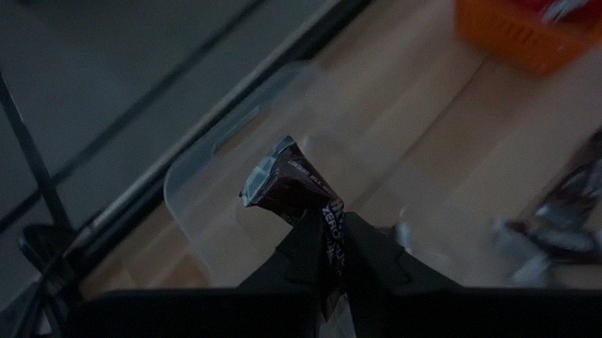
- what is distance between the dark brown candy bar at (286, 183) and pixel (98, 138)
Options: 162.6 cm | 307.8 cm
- 162.6 cm
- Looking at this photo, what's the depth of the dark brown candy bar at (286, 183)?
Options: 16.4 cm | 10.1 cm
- 10.1 cm
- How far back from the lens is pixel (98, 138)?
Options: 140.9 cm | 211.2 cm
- 140.9 cm
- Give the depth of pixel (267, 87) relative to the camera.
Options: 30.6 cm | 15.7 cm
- 30.6 cm
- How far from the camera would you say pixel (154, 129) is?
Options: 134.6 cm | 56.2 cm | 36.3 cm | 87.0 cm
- 134.6 cm
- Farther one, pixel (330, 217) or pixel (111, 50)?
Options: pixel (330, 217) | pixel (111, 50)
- pixel (111, 50)
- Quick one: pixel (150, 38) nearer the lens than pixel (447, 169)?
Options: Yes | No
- No
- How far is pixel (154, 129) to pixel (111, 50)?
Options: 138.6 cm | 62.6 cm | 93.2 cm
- 62.6 cm
